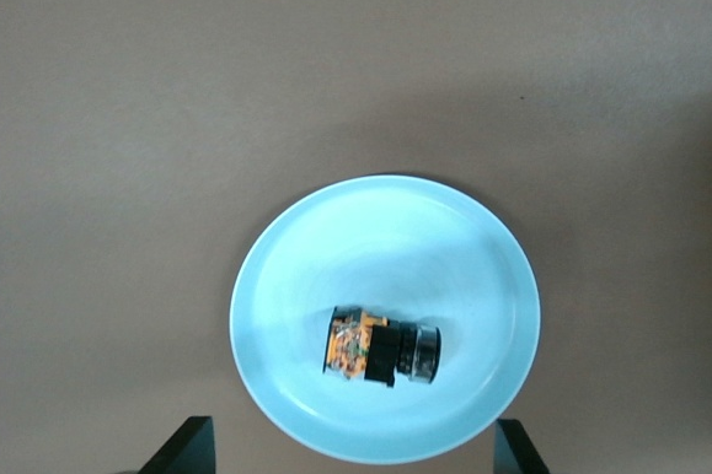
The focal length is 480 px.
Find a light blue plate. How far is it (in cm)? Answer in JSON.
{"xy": [406, 247], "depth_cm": 28.9}
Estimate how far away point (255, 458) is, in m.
0.330
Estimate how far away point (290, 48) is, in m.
0.260
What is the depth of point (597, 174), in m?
0.287
